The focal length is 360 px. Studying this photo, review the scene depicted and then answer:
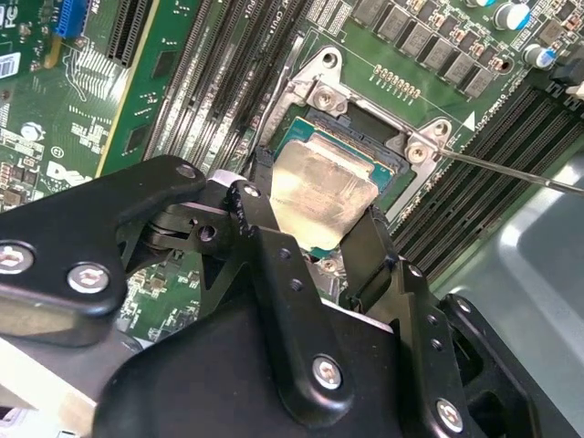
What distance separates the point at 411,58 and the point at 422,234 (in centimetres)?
8.4

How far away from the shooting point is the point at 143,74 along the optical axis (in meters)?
0.111

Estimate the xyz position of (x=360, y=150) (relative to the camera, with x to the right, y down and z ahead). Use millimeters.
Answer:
(30, -28, 153)

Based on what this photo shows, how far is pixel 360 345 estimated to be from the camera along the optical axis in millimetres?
81

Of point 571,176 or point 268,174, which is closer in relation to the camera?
point 268,174

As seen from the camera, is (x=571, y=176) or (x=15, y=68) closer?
(x=15, y=68)

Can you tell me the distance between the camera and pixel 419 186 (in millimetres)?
165

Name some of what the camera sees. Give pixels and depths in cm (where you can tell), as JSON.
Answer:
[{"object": "thin metal locking lever", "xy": [511, 171]}, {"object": "cpu", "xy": [320, 188], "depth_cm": 14.2}]

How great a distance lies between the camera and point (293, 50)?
0.134 m

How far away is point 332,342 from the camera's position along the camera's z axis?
0.224 ft

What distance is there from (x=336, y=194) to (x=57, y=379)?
0.110 m

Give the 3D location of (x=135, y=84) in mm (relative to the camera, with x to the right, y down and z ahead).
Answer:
(-47, -41, 110)

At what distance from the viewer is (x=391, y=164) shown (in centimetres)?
15.7

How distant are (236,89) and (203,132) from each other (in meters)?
0.023

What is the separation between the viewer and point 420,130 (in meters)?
0.152

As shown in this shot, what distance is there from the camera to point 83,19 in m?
0.127

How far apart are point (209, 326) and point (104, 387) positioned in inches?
0.75

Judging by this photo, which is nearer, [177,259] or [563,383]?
[563,383]
